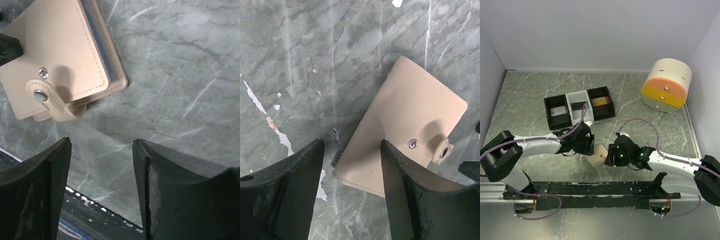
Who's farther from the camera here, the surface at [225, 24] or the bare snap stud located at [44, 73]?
bare snap stud located at [44, 73]
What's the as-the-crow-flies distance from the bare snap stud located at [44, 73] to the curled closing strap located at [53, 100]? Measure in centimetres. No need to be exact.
3
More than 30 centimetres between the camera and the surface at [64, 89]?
no
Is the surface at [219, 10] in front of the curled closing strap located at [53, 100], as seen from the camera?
yes
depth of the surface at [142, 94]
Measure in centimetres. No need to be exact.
14
